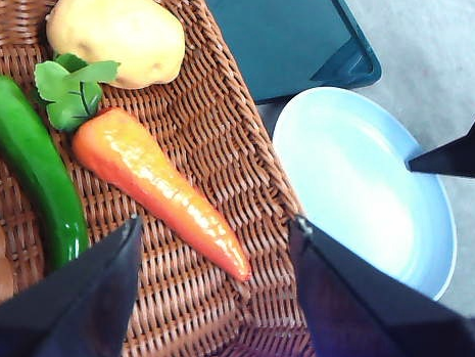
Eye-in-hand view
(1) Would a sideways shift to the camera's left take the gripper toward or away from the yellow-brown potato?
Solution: toward
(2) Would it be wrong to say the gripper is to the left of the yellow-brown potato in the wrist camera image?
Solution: yes
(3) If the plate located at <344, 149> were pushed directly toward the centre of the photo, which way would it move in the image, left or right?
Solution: left
